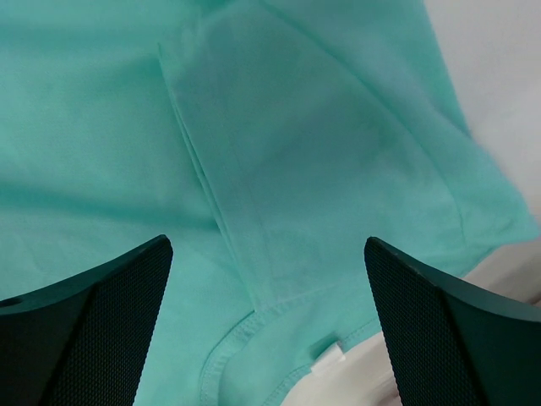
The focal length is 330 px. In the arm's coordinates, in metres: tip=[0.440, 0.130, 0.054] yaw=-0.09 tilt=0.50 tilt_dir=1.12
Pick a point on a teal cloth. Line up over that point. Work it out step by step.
Teal cloth: pixel (284, 131)
Going straight down, the gripper lands at: (254, 208)
Error right in the image ≈ 0.016 m
Error up in the image ≈ 0.043 m
Image right, in the arm's axes = (cos(yaw), sin(yaw)) = (cos(-0.09), sin(-0.09)) = (0.996, -0.090)
Image up, in the arm's axes = (-sin(yaw), cos(yaw)) = (0.090, 0.996)
Move = error right * image right + error up * image up = 0.016 * (0.996, -0.090) + 0.043 * (0.090, 0.996) = (0.020, 0.041) m
Goal = tip + move = (0.440, 0.130) + (0.020, 0.041) = (0.460, 0.171) m
Length of the move = sqrt(0.020^2 + 0.041^2) = 0.046 m
Lined up already (within 0.02 m)? 0.046 >= 0.02, so no
